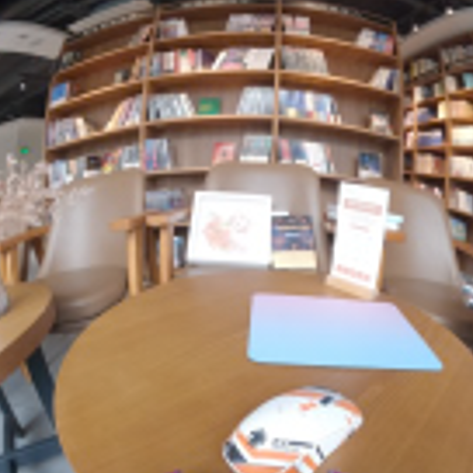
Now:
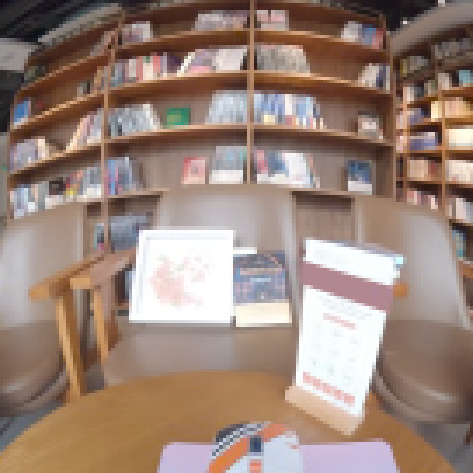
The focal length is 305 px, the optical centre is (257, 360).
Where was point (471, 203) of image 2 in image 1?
[472, 196]
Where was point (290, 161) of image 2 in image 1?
[310, 150]
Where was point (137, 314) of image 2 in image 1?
[192, 255]
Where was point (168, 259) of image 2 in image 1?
[218, 215]
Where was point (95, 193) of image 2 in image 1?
[132, 169]
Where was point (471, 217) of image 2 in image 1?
[472, 208]
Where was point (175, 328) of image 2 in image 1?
[224, 267]
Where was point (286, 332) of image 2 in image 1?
[313, 271]
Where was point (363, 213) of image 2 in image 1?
hidden
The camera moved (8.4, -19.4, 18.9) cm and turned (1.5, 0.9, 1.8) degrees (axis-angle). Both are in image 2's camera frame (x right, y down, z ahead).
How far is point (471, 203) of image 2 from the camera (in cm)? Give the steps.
In image 1: (472, 196)
Lens distortion: too large to triangulate
Depth ≈ 189.4 cm
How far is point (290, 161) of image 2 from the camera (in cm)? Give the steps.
In image 1: (310, 150)
Lens distortion: too large to triangulate
Depth ≈ 143.7 cm
